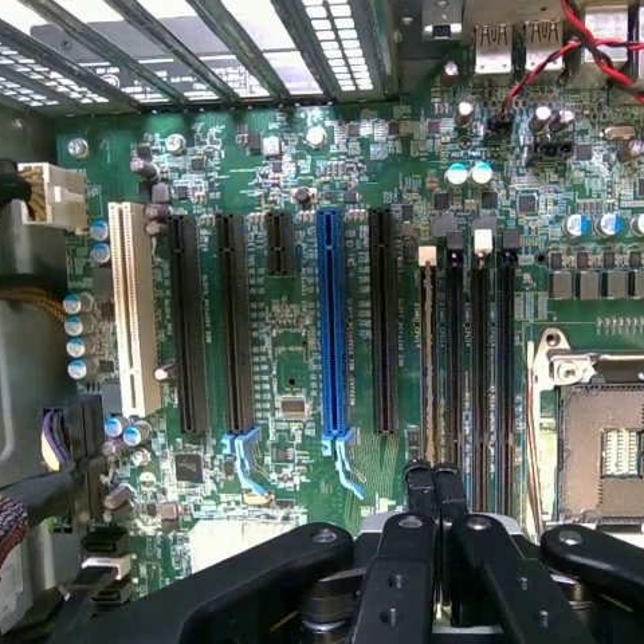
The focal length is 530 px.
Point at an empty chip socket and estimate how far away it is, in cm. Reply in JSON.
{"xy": [623, 448], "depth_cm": 21.3}
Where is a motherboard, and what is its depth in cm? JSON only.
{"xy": [293, 269], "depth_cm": 21.4}
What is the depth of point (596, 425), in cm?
21.2
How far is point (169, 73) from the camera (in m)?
0.18
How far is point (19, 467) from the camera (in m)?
0.21
